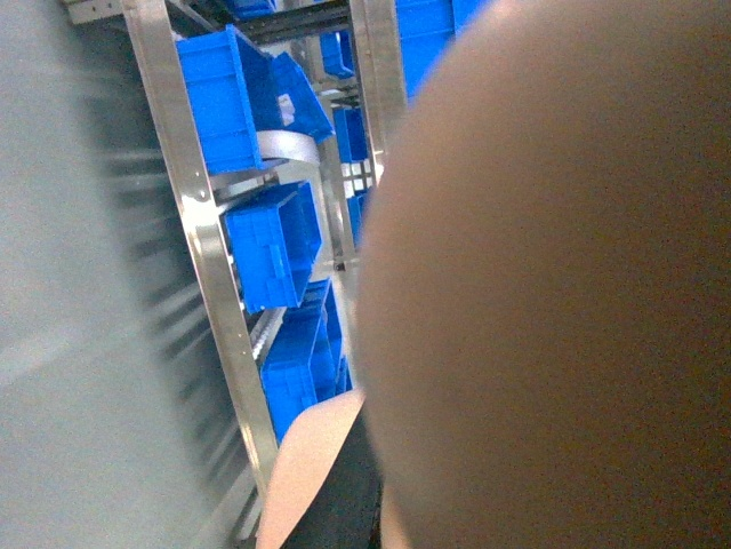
> Depth to pixel (362, 331), please. Give it in inches. Roughly is fine.
3 inches.
> How distant is pixel (362, 331) from pixel (179, 49), in inches? Roughly is fine.
52 inches.
> Is the camera closer to pixel (386, 261) than to pixel (398, 78)? (Y/N)
Y.
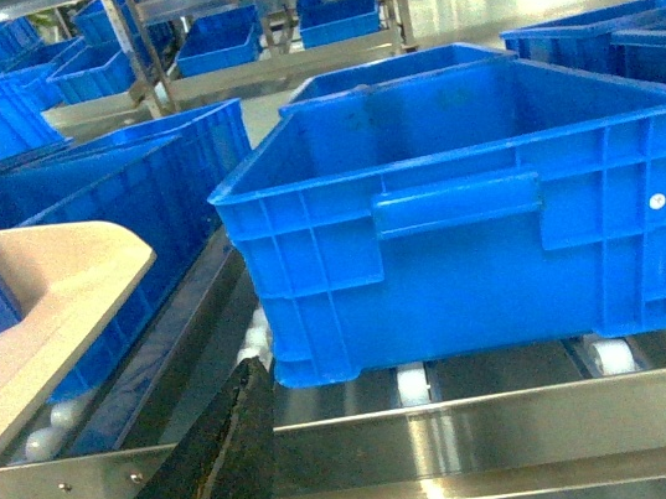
> Depth to pixel (576, 287), please. Give it in inches. Roughly is fine.
14 inches.
> How distant is pixel (576, 287) from pixel (156, 167), in inches? Roughly is fine.
22 inches.
> Is the camera closer to pixel (47, 331) than to pixel (620, 68)? (Y/N)
Y.
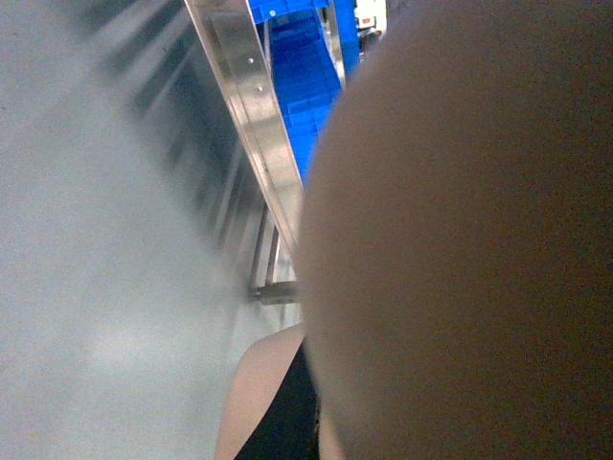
> Depth to pixel (25, 374), please. Give it in inches. Roughly is fine.
24 inches.
> How distant is pixel (326, 65) from pixel (371, 442), in inches? Roughly is fine.
44 inches.
> Is the camera closer to pixel (314, 407) than to pixel (278, 125)? (Y/N)
Y.
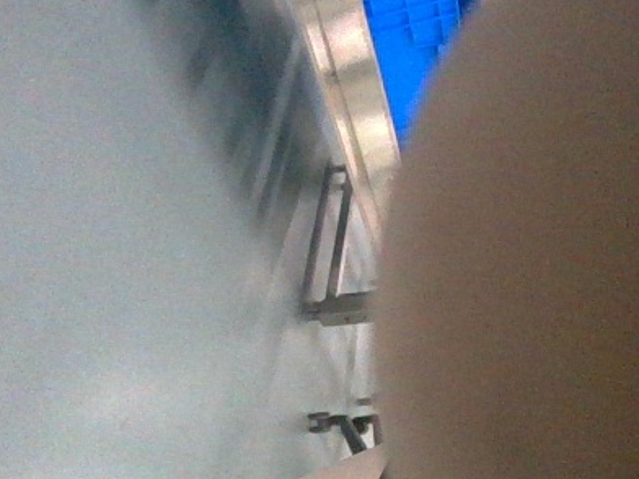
> Depth to pixel (481, 264), please. Give it in inches. Roughly is fine.
2 inches.
> Is the camera closer to pixel (489, 17) than to pixel (623, 421)? (Y/N)
N.
